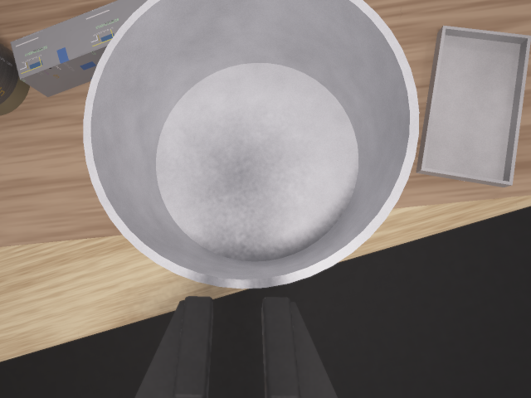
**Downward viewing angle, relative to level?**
about 83°

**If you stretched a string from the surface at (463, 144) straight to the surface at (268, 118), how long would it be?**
about 143 mm

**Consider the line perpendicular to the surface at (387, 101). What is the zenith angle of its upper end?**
about 89°

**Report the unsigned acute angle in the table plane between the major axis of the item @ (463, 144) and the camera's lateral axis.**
about 79°

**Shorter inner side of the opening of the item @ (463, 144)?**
about 56 mm

